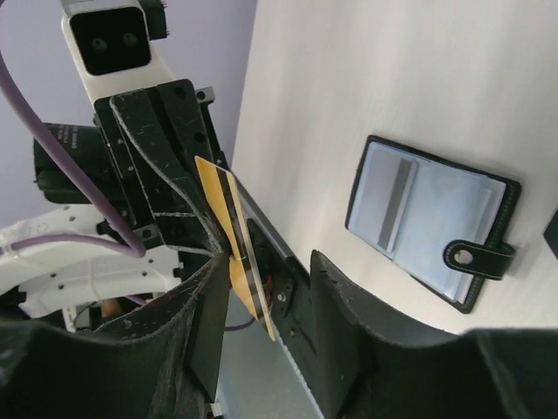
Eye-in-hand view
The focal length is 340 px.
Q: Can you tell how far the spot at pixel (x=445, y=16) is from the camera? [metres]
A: 0.269m
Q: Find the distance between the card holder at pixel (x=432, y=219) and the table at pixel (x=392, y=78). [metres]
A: 0.140m
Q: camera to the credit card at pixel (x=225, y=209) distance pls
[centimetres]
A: 16.0cm
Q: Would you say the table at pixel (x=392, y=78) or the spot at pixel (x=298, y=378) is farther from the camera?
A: The spot at pixel (x=298, y=378)
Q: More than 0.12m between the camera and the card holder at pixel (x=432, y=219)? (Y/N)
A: Y
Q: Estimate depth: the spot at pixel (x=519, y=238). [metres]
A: 0.221m
